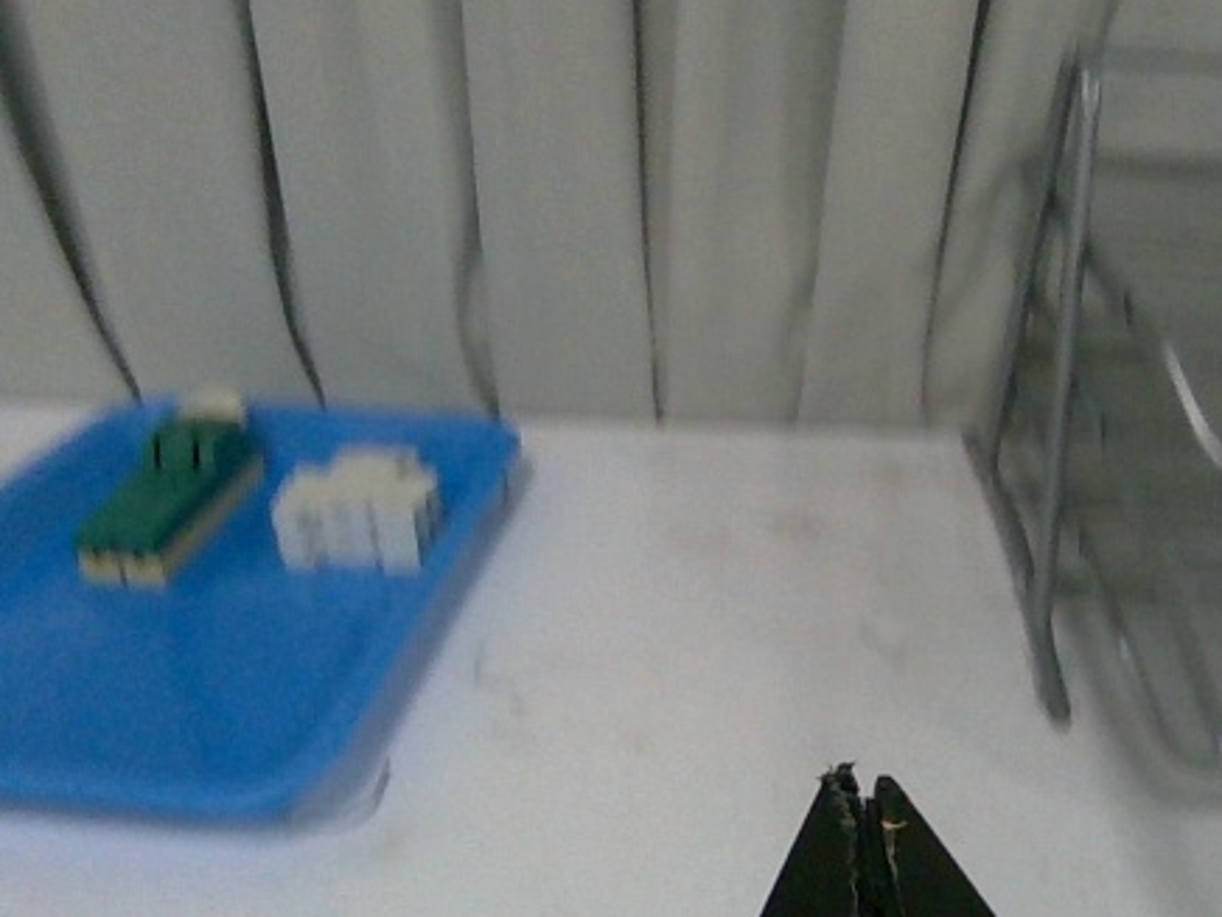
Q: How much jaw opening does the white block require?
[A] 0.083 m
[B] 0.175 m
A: [A]
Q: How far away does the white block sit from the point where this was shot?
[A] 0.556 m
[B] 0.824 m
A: [A]
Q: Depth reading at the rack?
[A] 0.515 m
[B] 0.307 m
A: [A]
